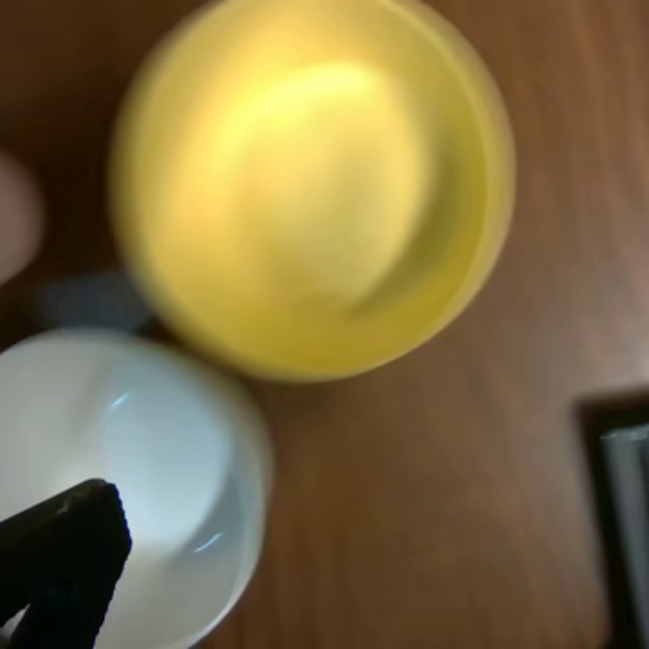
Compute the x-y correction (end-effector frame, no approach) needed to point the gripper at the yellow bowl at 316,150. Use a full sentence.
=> Before approaching the yellow bowl at 316,150, the arm must first move 3.0 cm to the left and 4.0 cm up.
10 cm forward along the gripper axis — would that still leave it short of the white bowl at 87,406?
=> yes
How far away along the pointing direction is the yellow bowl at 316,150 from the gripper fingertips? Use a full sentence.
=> Looking down the gripper's axis, the fingertips are behind the yellow bowl at 316,150 by 14.7 cm.
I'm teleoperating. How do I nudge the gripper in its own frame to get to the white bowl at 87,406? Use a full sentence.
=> Using the gripper's own axes, the move from the fingertips to the white bowl at 87,406 is 12.7 cm to the left, 5.9 cm down and 12.9 cm forward.
